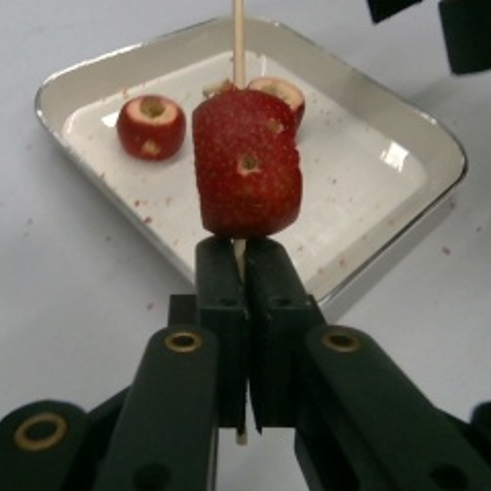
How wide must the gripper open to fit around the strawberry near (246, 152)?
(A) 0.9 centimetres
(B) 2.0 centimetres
B
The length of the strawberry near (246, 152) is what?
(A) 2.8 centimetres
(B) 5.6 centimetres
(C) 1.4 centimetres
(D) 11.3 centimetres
A
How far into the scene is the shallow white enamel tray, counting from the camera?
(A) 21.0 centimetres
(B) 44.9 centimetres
A
